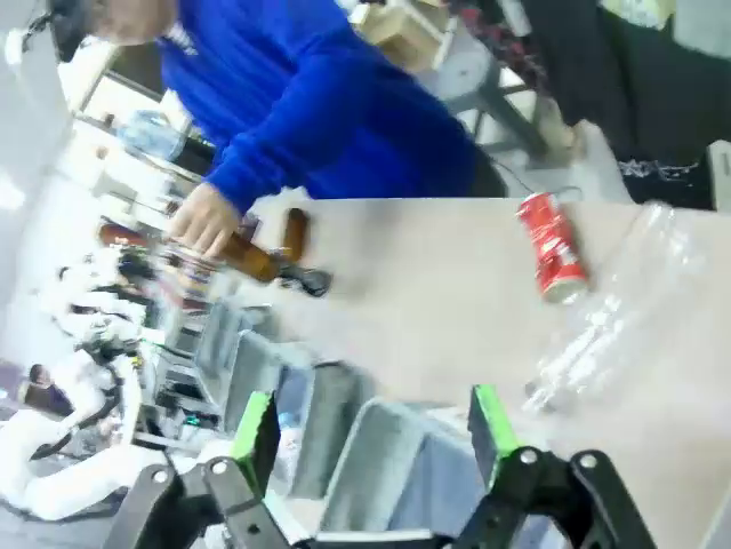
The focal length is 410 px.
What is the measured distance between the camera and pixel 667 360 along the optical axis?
1.022 feet

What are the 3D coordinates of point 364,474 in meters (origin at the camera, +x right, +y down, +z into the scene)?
(-0.002, 0.248, 0.496)

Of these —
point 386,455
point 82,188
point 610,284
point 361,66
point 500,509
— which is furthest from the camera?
point 82,188

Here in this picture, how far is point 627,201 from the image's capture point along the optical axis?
3.919ft

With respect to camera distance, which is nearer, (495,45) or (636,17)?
(636,17)

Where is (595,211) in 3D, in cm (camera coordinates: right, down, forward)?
(26.8, -8.4, 42.6)

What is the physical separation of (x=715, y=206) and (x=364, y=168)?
33.41 inches

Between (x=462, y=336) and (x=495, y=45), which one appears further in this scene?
(x=495, y=45)

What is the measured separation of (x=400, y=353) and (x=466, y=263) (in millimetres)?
162

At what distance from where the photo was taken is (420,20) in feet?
7.878

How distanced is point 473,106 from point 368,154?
38.01 inches

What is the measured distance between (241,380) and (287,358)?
197mm

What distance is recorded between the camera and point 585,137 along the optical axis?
4.574 ft

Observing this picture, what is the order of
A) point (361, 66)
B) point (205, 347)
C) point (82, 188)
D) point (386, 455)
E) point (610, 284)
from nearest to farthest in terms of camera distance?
1. point (610, 284)
2. point (386, 455)
3. point (361, 66)
4. point (205, 347)
5. point (82, 188)

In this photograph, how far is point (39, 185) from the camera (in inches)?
149.41

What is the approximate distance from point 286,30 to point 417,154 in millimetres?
362

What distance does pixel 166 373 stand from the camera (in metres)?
2.194

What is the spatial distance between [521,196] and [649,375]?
4.455 ft

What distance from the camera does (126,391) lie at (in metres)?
2.398

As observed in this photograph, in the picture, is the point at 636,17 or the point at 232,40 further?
the point at 232,40

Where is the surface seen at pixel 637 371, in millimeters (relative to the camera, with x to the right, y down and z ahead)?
(263, 85, 332)

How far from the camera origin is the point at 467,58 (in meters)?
1.562

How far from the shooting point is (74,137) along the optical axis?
13.286 ft
